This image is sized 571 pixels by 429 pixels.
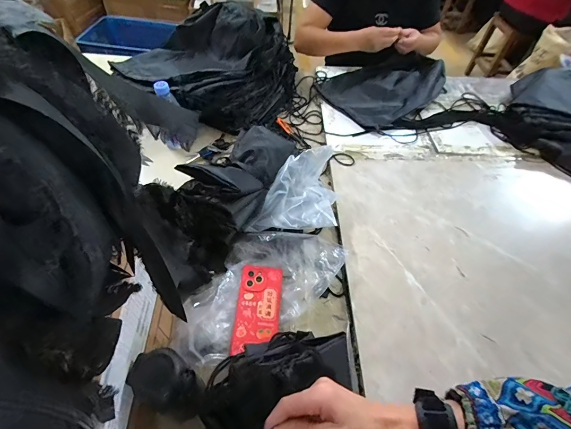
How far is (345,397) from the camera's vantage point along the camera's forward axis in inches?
12.51

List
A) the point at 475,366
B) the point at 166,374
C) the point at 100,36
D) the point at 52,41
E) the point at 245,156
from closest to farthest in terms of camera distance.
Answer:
the point at 52,41
the point at 166,374
the point at 475,366
the point at 245,156
the point at 100,36

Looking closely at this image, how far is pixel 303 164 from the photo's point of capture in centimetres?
67.0

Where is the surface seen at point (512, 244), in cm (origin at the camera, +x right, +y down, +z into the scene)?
(48.2, 6.4, 66.1)

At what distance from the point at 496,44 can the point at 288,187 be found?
2.25 meters

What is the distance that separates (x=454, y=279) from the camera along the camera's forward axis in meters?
0.61

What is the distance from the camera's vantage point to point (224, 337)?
0.53m

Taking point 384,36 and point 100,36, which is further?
point 100,36

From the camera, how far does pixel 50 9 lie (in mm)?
1713

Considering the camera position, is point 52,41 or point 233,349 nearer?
point 52,41

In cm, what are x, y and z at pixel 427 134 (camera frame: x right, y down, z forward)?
(39.8, -22.4, 87.2)

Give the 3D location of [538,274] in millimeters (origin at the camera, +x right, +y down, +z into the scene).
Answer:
(503, 119, 618)

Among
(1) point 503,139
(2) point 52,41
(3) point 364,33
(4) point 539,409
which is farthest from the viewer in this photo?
(3) point 364,33

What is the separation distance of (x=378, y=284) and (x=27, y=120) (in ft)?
1.87

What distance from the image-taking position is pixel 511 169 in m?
0.79

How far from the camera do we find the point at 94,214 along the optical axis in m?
0.17

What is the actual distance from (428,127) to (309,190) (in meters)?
0.48

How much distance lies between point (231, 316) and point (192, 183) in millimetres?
251

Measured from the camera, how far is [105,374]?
31.3 centimetres

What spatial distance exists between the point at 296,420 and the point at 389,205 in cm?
51.6

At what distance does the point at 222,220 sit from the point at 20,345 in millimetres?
418

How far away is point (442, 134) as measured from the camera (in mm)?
866
